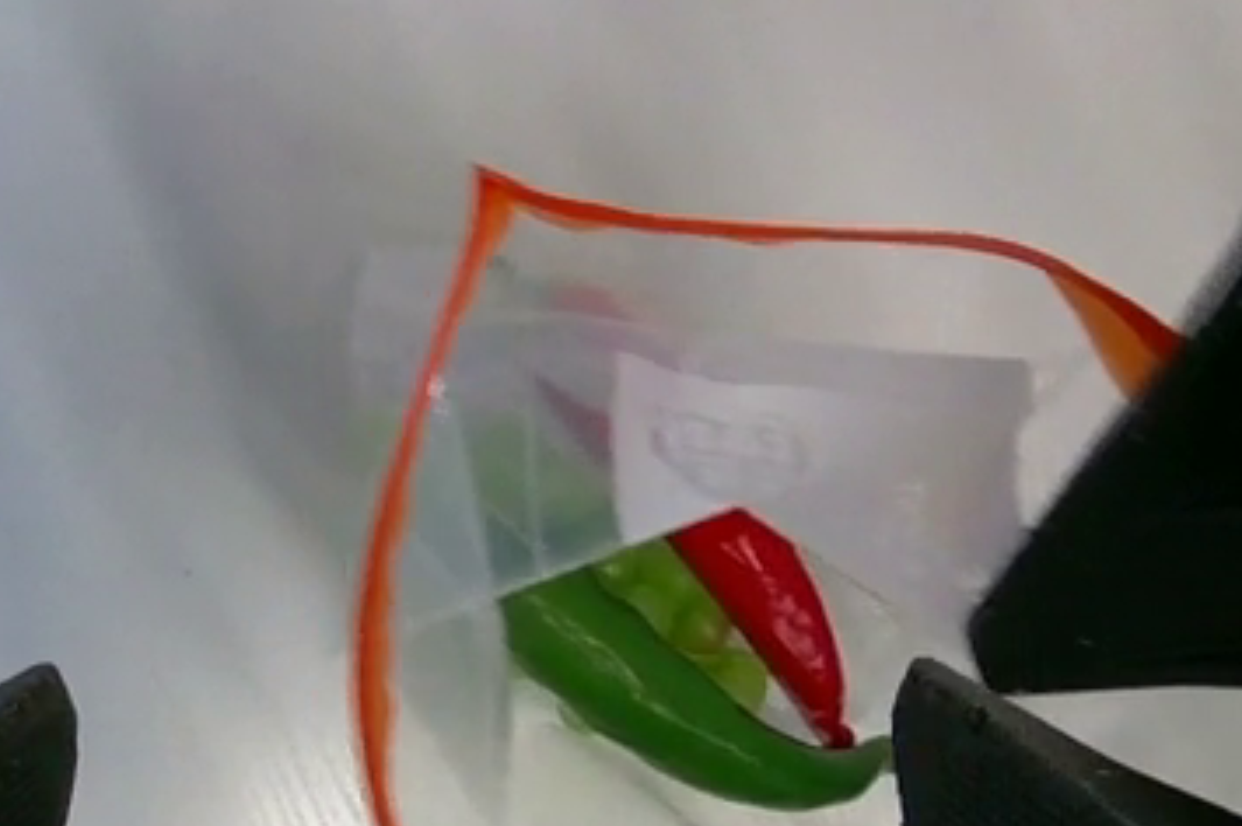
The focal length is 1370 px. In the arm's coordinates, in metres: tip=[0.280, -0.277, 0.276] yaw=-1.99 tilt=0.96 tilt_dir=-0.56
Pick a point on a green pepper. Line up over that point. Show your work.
Green pepper: at (582, 645)
Where the gripper would land: (327, 646)
Offset right in the image ≈ 0.064 m
Offset up in the image ≈ 0.000 m
Image right, in the arm's axes = (cos(yaw), sin(yaw)) = (cos(-1.99), sin(-1.99)) = (-0.407, -0.913)
Image up, in the arm's axes = (-sin(yaw), cos(yaw)) = (0.913, -0.407)
Move = offset right × image right + offset up × image up = 0.064 × (-0.407, -0.913) + 0.000 × (0.913, -0.407) = (-0.026, -0.058) m
New position = tip + move = (0.280, -0.277) + (-0.026, -0.058) = (0.254, -0.335) m
Distance to move = √((-0.026)² + (-0.058)²) = 0.064 m
Lined up before the move (within 0.02 m)? 0.064 ≥ 0.02, so no
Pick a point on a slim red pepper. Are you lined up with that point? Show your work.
Slim red pepper: at (746, 565)
Where the gripper would land: (327, 646)
Offset right in the image ≈ 0.115 m
Offset up in the image ≈ 0.023 m
Image right, in the arm's axes = (cos(yaw), sin(yaw)) = (cos(-1.99), sin(-1.99)) = (-0.407, -0.913)
Image up, in the arm's axes = (-sin(yaw), cos(yaw)) = (0.913, -0.407)
Move = offset right × image right + offset up × image up = 0.115 × (-0.407, -0.913) + 0.023 × (0.913, -0.407) = (-0.026, -0.114) m
New position = tip + move = (0.280, -0.277) + (-0.026, -0.114) = (0.254, -0.391) m
Distance to move = √((-0.026)² + (-0.114)²) = 0.117 m
Lined up (within 0.02 m)? 0.117 ≥ 0.02, so no
